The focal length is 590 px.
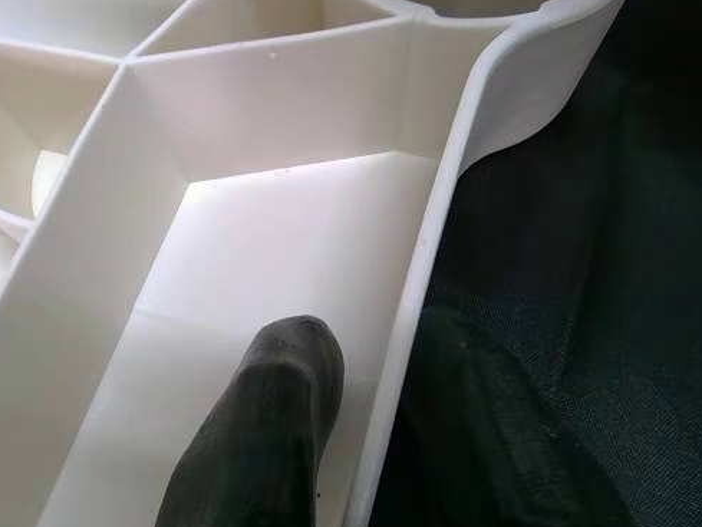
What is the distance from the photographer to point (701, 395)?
103 millimetres

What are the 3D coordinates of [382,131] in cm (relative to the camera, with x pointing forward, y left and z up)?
(13.4, -0.7, 3.0)

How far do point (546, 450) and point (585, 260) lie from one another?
0.065 meters

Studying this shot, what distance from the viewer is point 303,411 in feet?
0.219

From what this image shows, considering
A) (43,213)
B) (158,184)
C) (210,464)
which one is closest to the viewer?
(210,464)

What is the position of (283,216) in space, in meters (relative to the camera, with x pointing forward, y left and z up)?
(0.136, 0.016, 0.011)

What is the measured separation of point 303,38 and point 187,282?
58 mm

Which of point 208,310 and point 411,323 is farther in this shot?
point 208,310

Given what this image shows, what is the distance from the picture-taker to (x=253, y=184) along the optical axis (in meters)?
0.142

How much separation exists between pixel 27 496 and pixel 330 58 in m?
0.101

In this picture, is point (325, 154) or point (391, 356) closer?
point (391, 356)

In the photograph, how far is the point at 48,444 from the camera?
0.346 feet

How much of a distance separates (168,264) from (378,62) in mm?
64

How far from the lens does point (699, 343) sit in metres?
0.108

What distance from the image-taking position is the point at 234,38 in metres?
0.137

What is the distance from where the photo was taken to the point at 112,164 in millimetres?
117

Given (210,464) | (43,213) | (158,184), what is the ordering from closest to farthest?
(210,464), (43,213), (158,184)

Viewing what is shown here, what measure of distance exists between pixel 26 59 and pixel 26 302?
0.059m

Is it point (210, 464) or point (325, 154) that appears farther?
point (325, 154)

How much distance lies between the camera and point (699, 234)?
12.0 cm

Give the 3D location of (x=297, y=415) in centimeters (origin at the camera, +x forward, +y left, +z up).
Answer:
(6.6, 0.6, -1.7)

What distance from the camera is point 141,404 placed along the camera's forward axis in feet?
0.380

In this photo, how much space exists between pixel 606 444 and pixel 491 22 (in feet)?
0.243
